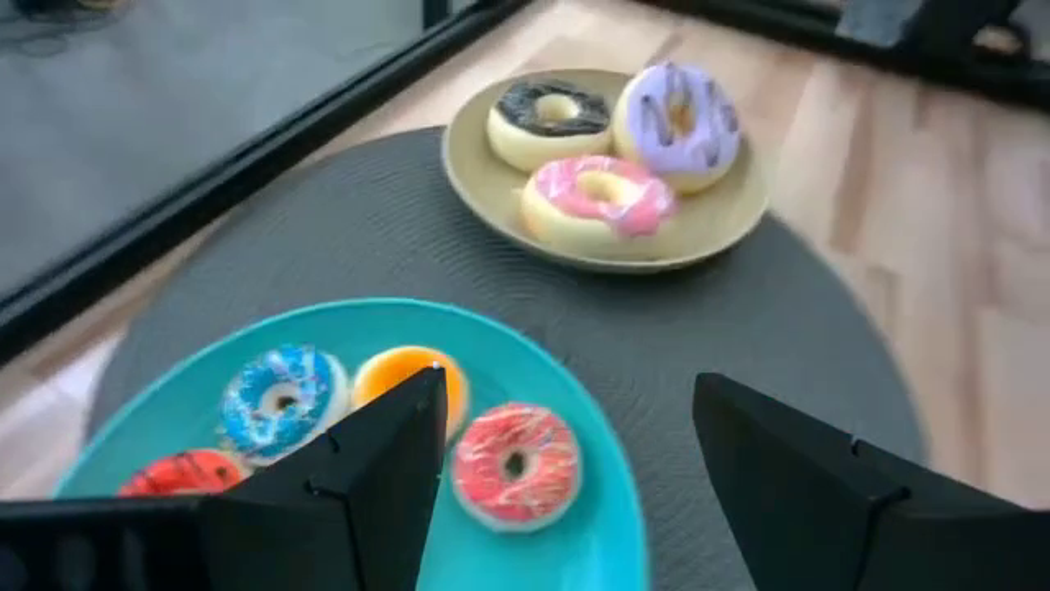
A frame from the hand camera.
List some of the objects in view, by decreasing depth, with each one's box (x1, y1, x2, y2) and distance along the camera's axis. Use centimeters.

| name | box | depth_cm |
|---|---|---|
| black donut | [495, 80, 610, 138] | 34.0 |
| purple donut | [617, 62, 742, 176] | 32.6 |
| beige plate | [441, 69, 768, 274] | 31.7 |
| pink donut | [535, 156, 676, 236] | 28.3 |
| blue donut | [220, 345, 349, 465] | 20.4 |
| red donut | [453, 402, 582, 532] | 19.9 |
| turquoise plate | [56, 299, 648, 591] | 19.1 |
| orange donut | [118, 448, 248, 497] | 18.4 |

